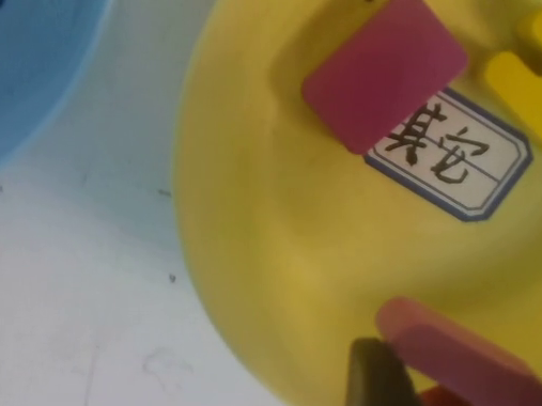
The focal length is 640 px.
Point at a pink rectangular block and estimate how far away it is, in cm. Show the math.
Pixel: (385, 74)
Edge pixels: (352, 36), (415, 110)
Size in pixels = √((415 − 352)² + (110 − 36)²) = 97 px
Actual size ≈ 2.2 cm
Depth = focal length × actual size / size in pixels = 640 × 2.2 / 97 = 14.5 cm
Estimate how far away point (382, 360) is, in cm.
10.6
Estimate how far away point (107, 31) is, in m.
0.17
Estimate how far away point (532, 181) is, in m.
0.16
